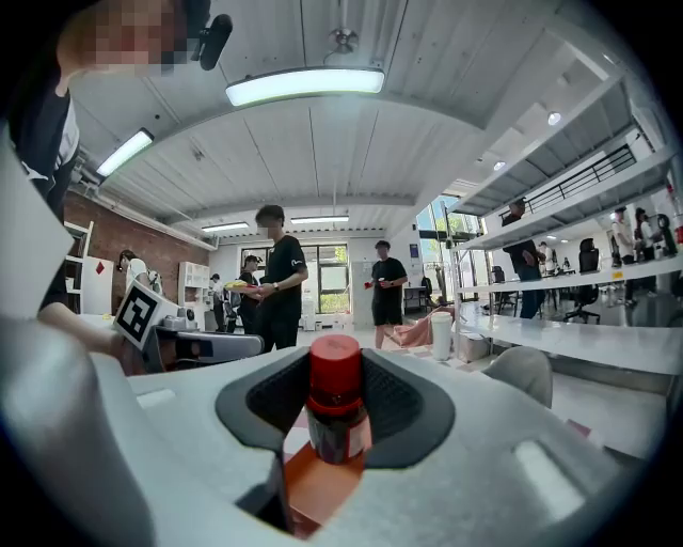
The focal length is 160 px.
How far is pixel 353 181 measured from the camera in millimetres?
2539

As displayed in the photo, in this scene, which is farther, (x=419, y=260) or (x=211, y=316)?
(x=419, y=260)

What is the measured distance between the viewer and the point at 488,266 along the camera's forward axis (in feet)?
5.018

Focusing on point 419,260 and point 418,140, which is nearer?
point 418,140

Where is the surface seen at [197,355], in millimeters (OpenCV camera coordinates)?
(-168, 102, 142)

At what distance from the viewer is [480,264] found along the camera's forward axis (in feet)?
16.121

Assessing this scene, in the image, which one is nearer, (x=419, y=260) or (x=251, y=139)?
(x=251, y=139)

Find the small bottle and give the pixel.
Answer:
[336,427]

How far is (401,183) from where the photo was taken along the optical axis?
257.3cm

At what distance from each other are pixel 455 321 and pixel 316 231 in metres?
4.112

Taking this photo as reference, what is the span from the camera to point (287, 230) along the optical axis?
4.497 metres

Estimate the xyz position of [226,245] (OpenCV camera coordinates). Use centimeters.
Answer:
(-354.5, -78.3, 449.6)

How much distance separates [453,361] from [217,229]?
14.028ft

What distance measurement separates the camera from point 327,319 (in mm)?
4333

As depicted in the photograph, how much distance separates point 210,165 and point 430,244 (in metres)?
6.073

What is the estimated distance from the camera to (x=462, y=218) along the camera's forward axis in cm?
543.4

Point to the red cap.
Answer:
[334,370]

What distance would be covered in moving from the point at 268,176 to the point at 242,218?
5.777ft

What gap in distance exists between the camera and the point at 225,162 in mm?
1771
